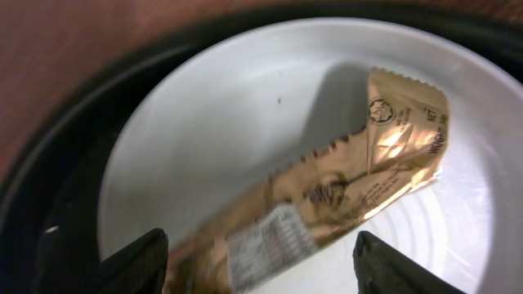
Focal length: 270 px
Seen in the photo, is the gold-brown wrapper @ column 346, row 180 positioned left or right of the plate @ column 265, row 97? -> right
What's the vertical direction in the image for the gripper to approach the gold-brown wrapper @ column 346, row 180? -> up
The plate @ column 265, row 97 is the goal: which vertical direction on screen gets the gold-brown wrapper @ column 346, row 180 there? -> up
